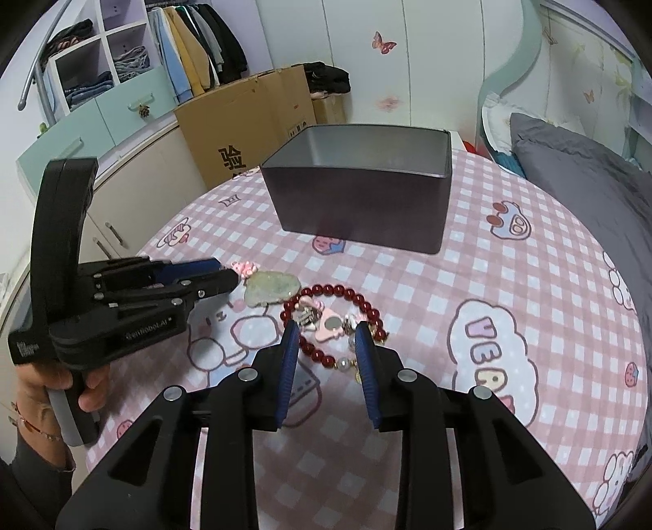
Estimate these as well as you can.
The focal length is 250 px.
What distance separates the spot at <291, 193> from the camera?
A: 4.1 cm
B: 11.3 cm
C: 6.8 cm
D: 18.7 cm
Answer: D: 18.7 cm
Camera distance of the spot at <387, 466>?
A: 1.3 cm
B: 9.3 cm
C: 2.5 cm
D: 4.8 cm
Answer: B: 9.3 cm
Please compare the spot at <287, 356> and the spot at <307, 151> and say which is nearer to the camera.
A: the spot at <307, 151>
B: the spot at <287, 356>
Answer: B: the spot at <287, 356>
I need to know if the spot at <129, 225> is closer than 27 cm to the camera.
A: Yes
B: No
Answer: B: No
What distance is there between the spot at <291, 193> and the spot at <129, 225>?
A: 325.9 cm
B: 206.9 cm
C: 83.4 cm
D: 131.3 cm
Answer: C: 83.4 cm
